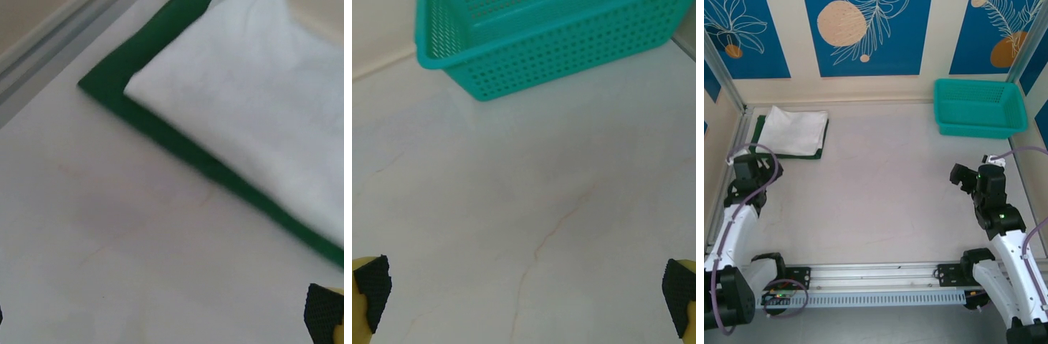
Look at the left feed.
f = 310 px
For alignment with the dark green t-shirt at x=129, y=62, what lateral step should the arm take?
1.8 centimetres left.
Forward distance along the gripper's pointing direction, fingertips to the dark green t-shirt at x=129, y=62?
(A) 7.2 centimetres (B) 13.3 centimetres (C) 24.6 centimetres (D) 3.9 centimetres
(C)
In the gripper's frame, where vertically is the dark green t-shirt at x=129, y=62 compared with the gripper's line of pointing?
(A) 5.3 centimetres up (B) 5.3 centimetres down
(A)
